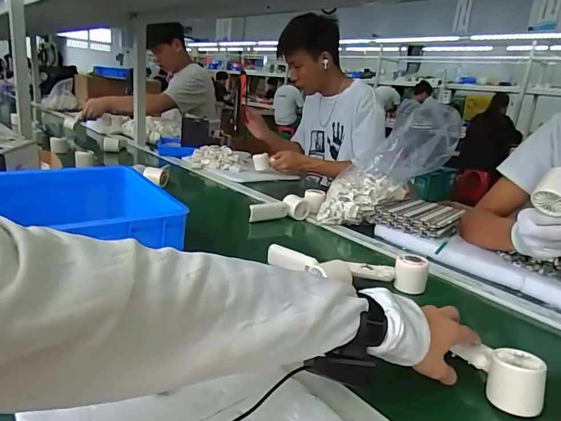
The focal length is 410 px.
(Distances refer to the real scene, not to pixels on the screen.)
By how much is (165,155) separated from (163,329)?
53.72 inches

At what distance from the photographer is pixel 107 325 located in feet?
0.88

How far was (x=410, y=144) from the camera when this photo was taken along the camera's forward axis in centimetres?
99.7

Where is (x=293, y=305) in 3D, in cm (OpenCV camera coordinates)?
(1.2, 8.2, 35.6)

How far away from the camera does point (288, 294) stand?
0.35 m

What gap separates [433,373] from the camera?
454 millimetres

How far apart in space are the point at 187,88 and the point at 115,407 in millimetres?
1941

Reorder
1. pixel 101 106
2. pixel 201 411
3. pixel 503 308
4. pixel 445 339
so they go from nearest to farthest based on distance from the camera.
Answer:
pixel 201 411 → pixel 445 339 → pixel 503 308 → pixel 101 106

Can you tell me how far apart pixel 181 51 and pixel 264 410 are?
6.840 ft

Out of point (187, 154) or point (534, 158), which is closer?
point (534, 158)

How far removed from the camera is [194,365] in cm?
31.6

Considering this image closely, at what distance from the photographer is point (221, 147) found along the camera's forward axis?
1.56 metres

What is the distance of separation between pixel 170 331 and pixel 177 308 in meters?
0.02

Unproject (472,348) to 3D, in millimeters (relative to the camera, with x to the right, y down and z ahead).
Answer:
(246, 177, 523)

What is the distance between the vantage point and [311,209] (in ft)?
3.52

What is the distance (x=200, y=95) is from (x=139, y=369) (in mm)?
1949

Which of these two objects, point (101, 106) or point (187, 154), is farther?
point (101, 106)

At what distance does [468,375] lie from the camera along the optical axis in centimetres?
51.8

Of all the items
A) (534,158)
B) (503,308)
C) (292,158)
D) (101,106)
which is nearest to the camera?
(503,308)

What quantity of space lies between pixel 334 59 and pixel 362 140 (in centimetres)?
31.1

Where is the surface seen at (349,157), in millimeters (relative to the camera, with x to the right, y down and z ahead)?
(253, -193, 1498)

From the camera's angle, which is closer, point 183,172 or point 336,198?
point 336,198

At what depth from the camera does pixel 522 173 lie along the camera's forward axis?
95.4 centimetres
